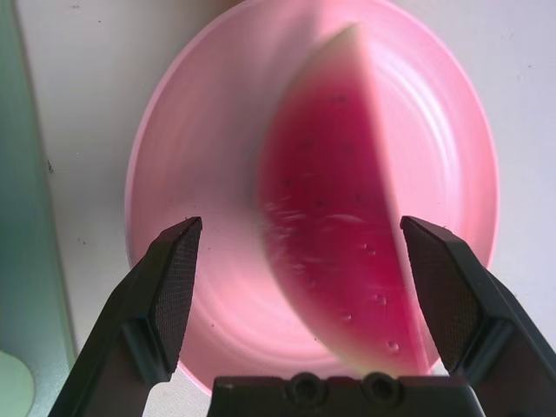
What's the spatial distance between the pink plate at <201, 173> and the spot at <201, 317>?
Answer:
Approx. 2.5 inches
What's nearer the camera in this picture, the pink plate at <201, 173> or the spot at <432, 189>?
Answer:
The pink plate at <201, 173>
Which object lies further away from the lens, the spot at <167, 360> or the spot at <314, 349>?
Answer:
The spot at <314, 349>
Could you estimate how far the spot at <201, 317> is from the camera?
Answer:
Approx. 5.8 inches
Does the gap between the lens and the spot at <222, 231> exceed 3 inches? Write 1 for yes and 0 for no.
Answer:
1
